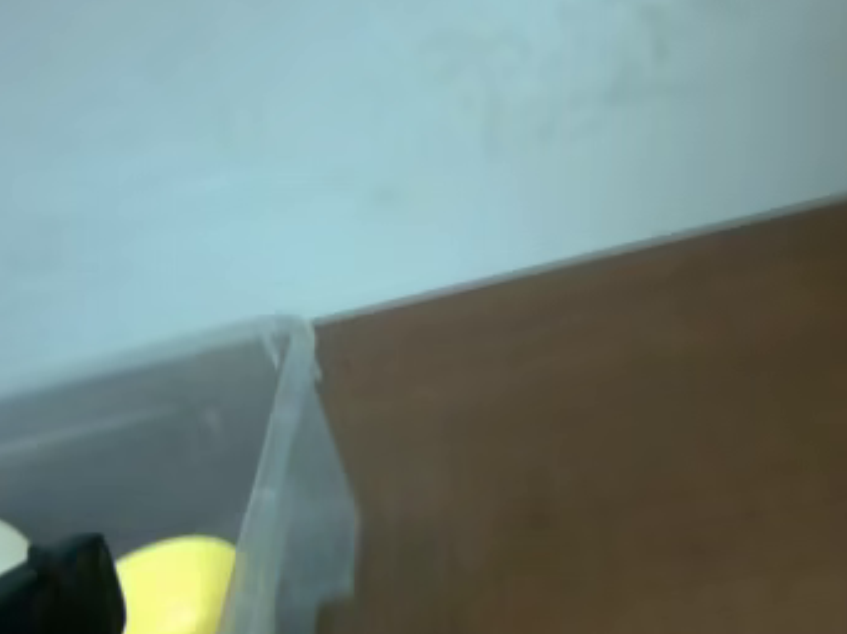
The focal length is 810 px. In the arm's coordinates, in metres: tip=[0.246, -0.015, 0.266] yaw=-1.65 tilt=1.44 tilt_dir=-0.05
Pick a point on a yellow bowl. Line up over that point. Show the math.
Yellow bowl: pixel (174, 573)
Going straight down, the gripper lands: below the picture
Error right in the picture ≈ -0.223 m
Error up in the picture ≈ 0.200 m
Picture right, in the arm's axes = (cos(yaw), sin(yaw)) = (cos(-1.65), sin(-1.65)) = (-0.079, -0.997)
Picture up, in the arm's axes = (-sin(yaw), cos(yaw)) = (0.997, -0.079)
Move = error right × picture right + error up × picture up = -0.223 × (-0.079, -0.997) + 0.200 × (0.997, -0.079) = (0.217, 0.207) m
Target = tip + move = (0.246, -0.015) + (0.217, 0.207) = (0.463, 0.192) m
Length of the move = √(0.217² + 0.207²) = 0.300 m
Lined up already (within 0.02 m)? 0.300 ≥ 0.02, so no
